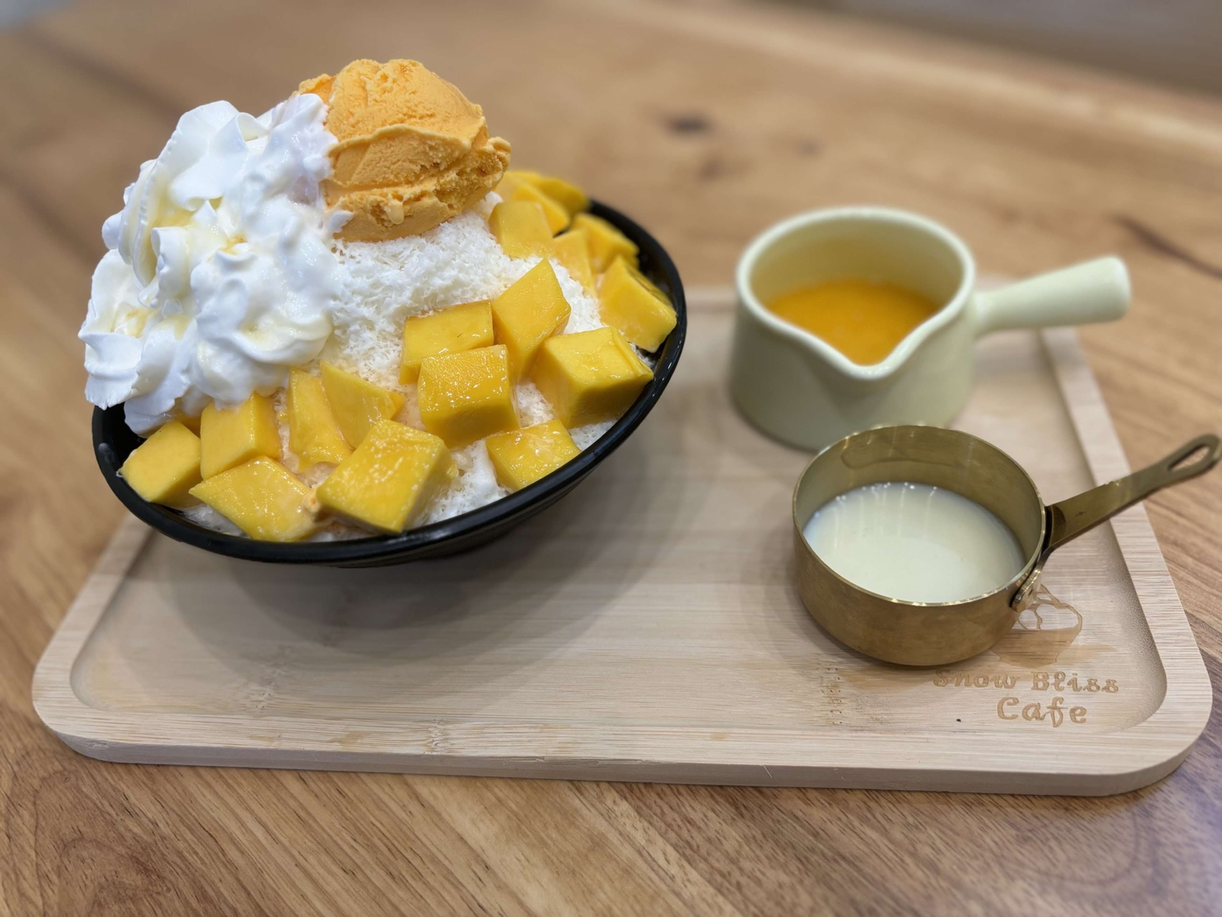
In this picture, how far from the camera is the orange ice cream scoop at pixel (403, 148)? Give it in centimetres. Around 38.3 centimetres.
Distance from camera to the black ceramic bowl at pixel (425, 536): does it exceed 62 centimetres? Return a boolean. False
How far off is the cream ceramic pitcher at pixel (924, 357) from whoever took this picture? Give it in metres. Around 0.436 metres.
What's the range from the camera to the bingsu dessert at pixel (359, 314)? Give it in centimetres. Around 39.2 centimetres.
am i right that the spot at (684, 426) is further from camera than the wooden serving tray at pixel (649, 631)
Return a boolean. True
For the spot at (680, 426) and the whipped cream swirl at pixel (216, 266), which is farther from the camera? The spot at (680, 426).
